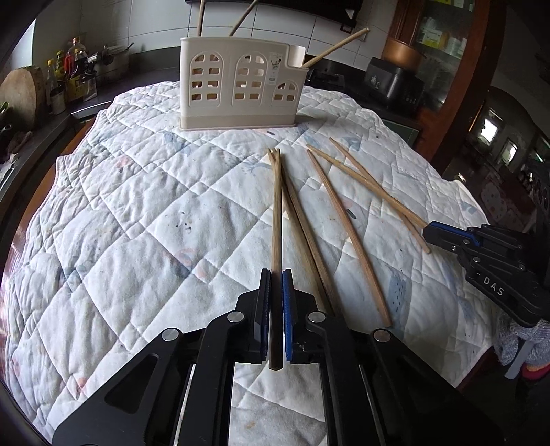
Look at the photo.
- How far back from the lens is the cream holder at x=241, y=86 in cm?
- ~25.1 centimeters
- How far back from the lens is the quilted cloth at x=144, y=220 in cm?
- ~16.5 centimeters
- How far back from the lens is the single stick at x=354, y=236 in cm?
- ~19.1 centimeters
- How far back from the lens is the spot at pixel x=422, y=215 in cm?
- ~24.9 centimeters
